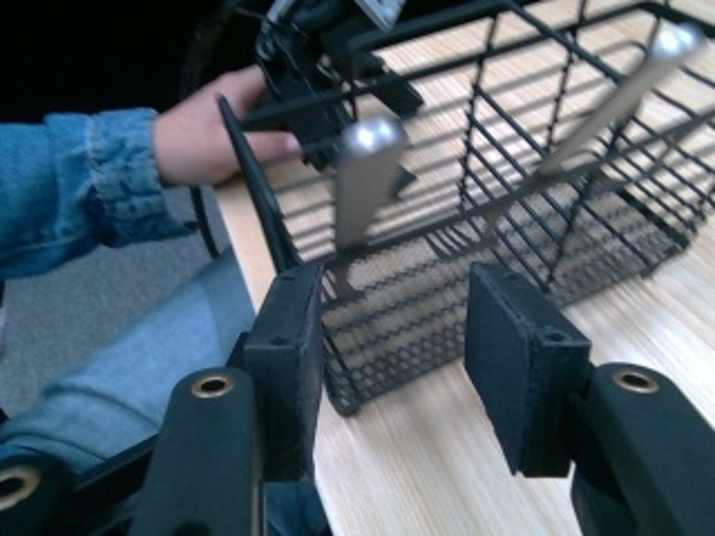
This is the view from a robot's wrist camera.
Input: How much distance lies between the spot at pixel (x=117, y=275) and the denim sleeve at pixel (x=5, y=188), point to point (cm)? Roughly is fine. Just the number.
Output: 96
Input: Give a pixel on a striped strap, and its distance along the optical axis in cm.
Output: not in frame
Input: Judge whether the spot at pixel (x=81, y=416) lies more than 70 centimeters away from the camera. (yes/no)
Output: no
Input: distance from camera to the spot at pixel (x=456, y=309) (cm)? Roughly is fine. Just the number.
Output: 28
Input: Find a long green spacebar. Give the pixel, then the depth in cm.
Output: no long green spacebar visible
